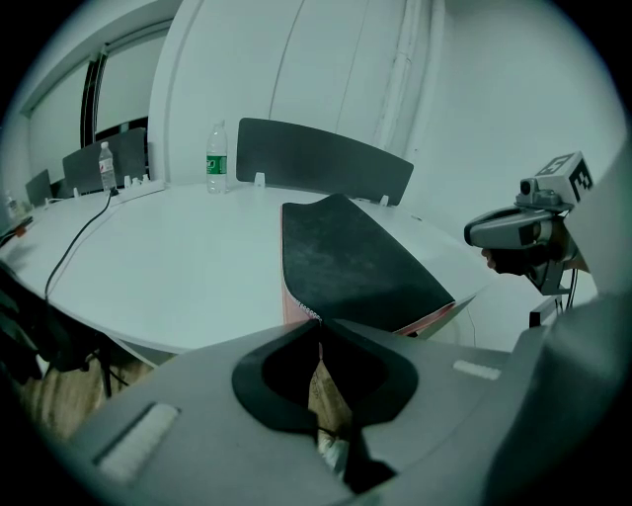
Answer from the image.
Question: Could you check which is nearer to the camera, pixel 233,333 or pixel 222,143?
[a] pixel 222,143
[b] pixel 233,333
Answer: b

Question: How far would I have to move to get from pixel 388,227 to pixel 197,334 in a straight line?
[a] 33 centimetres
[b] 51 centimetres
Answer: b

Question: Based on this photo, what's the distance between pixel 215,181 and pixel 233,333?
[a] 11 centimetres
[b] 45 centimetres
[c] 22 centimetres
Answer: b

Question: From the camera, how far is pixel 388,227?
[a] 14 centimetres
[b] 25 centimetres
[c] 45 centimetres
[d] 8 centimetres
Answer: c

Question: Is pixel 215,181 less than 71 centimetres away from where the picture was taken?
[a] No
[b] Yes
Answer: b

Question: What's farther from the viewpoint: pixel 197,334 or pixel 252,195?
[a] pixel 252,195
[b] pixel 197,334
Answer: a

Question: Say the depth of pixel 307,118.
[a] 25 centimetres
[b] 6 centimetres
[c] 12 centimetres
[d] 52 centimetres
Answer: d

